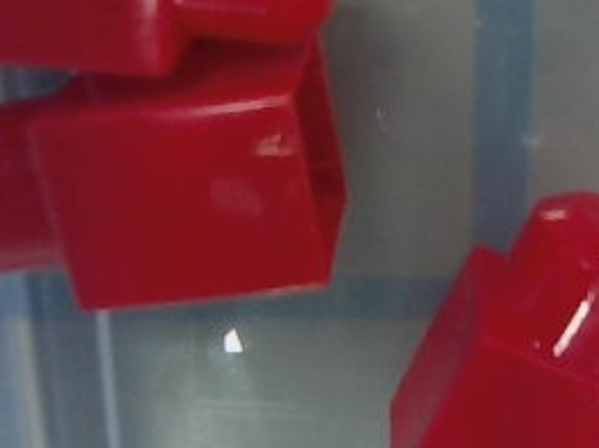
### So how far away from us is the spot at <458, 270> in this picture?
A. 137.3 centimetres
B. 37.2 centimetres
C. 71.4 centimetres
D. 19.3 centimetres
D

### Where along the depth axis is the spot at <122, 172>, counting from the camera?
A. 6.7 centimetres
B. 14.9 centimetres
C. 10.0 centimetres
D. 4.5 centimetres
B

### Need depth of the spot at <220, 53> from the camera.
A. 15.4 centimetres
B. 7.5 centimetres
A

### dist the spot at <195, 289> to the spot at <220, 53>?
A. 3.4 centimetres
B. 2.0 centimetres
A

### Is the spot at <408, 424> in excess of 9 centimetres from the lens?
A. Yes
B. No
A

### camera to the spot at <195, 289> distance pls
A. 37.5 centimetres
B. 24.3 centimetres
C. 15.7 centimetres
D. 10.1 centimetres
C

